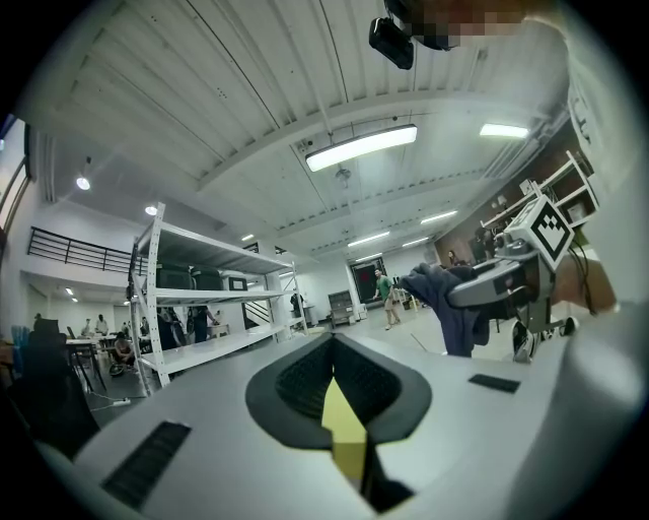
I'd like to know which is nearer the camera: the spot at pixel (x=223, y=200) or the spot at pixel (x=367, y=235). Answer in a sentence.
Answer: It's the spot at pixel (x=223, y=200).
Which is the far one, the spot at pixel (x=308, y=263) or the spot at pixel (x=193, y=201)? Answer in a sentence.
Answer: The farther one is the spot at pixel (x=308, y=263).
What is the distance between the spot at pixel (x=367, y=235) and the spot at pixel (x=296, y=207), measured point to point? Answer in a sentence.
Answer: It's about 273 cm.
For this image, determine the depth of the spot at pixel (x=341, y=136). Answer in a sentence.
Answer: It's roughly 148 cm from the lens.
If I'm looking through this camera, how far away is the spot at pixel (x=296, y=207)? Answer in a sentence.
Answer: It's roughly 268 cm from the lens.
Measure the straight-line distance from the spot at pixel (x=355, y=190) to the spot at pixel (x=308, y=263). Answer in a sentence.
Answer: They're about 373 cm apart.
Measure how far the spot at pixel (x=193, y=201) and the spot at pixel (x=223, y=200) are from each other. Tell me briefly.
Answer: Best guess: 45 cm.
